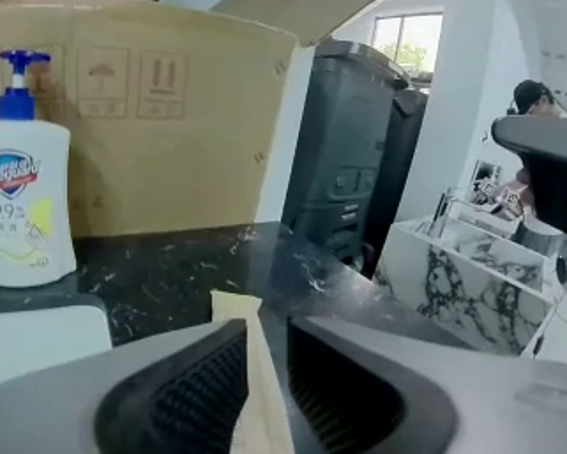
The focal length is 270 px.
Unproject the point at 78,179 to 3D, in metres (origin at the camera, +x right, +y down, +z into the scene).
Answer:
(-0.220, -0.047, 0.237)

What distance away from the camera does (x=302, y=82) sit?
0.621 meters

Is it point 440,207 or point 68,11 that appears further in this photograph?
point 440,207

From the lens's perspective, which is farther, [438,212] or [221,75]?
[438,212]

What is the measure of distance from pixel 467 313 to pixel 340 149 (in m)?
0.652

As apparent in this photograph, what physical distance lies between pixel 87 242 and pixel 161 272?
105 millimetres

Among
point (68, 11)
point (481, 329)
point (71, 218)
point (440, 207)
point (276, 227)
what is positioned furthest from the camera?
point (440, 207)

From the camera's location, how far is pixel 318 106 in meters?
0.844

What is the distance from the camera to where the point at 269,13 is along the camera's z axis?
405 mm

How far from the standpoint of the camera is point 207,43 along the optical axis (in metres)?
0.230

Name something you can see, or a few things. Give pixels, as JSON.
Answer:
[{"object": "strip", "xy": [265, 442]}]

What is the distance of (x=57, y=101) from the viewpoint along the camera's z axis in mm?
182

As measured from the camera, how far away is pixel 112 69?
195mm

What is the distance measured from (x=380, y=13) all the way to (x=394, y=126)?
5.727 m

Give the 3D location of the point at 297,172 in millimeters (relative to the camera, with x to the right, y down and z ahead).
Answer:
(52, -194, 934)

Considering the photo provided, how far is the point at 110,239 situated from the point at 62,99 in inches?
6.74

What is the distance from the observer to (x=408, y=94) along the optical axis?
124.7 centimetres

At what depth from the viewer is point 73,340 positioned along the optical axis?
16.7 cm
